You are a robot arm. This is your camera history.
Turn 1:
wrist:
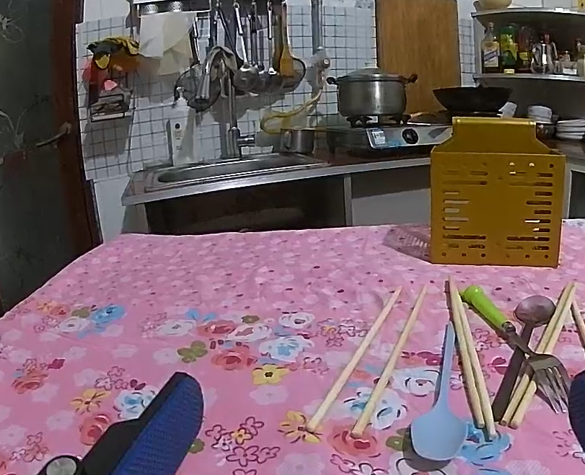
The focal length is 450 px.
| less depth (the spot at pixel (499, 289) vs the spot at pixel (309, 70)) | The spot at pixel (499, 289). |
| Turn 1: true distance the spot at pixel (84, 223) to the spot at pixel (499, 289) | 5.2 feet. |
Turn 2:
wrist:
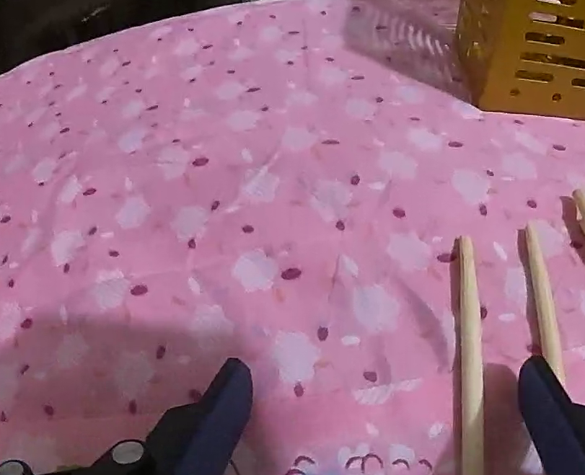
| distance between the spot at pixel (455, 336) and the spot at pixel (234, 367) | 0.2 feet. |
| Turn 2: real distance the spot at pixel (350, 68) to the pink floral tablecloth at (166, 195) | 0.4 feet. |
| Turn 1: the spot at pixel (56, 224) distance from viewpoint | 5.2 feet. |
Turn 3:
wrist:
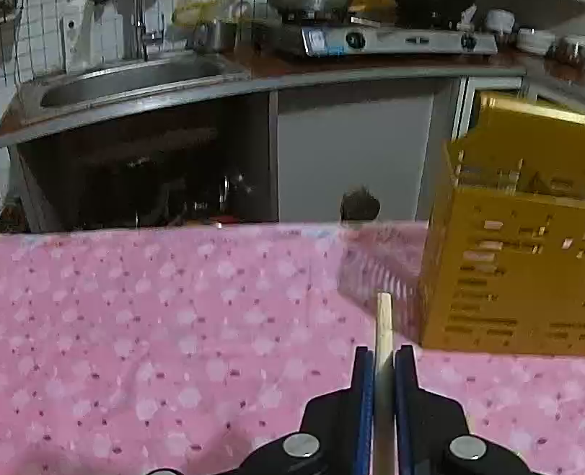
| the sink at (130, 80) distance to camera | 3.5 feet. |
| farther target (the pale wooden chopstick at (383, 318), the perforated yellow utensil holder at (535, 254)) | The perforated yellow utensil holder. |
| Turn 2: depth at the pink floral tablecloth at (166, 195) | 0.6 feet. |
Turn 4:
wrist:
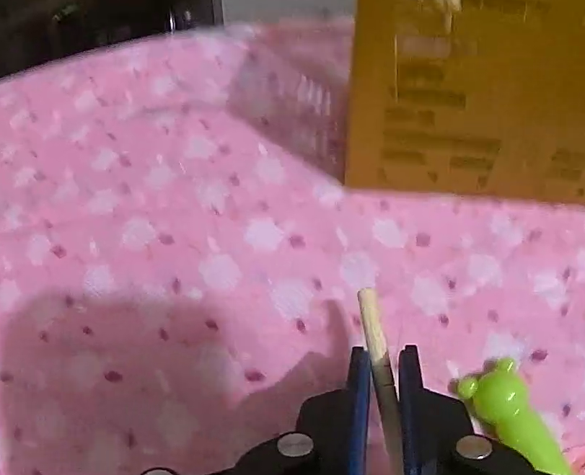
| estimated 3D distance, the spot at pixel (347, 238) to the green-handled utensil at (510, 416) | 0.3 feet. |
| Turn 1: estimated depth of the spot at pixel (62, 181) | 5.1 feet. |
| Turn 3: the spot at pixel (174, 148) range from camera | 3.2 feet. |
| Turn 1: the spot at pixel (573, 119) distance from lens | 6.2 feet. |
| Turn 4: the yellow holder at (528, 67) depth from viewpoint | 0.4 feet. |
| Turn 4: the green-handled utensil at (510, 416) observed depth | 0.4 feet. |
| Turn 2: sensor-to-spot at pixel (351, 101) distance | 0.7 feet. |
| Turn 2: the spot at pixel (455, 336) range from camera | 0.4 feet. |
